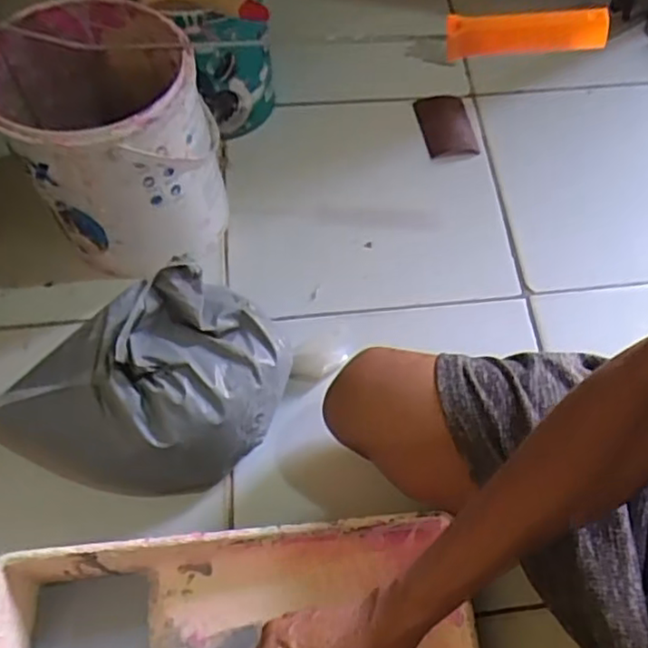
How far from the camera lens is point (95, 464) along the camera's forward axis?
1.915 ft

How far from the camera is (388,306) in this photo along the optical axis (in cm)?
69.1

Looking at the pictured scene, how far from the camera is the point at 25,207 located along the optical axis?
2.568ft

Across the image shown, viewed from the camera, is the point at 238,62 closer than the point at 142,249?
No

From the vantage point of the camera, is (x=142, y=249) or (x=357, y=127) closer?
(x=142, y=249)

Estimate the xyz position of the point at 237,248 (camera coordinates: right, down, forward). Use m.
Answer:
(-0.089, -0.079, 0.740)

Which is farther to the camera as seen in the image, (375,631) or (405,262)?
(405,262)

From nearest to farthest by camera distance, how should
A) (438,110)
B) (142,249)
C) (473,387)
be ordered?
(473,387)
(142,249)
(438,110)

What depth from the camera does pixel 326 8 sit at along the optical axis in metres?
1.013

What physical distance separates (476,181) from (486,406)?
0.409 m

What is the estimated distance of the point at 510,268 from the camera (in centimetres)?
71.2

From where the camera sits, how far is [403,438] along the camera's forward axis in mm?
494

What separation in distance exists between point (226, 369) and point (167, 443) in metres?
0.079

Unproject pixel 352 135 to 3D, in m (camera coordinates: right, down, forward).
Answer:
(0.045, -0.253, 0.911)

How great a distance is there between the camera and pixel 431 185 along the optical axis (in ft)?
2.539

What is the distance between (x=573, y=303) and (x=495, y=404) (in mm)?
283

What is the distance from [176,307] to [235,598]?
0.807 ft

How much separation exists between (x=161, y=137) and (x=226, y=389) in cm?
22.9

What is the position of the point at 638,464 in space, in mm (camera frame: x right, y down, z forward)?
(182, 81, 339)

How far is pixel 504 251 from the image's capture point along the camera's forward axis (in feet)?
2.397

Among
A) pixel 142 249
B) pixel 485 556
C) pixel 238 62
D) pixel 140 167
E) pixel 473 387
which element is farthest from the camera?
pixel 238 62

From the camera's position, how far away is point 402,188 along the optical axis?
0.773 meters

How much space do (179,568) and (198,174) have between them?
374 mm
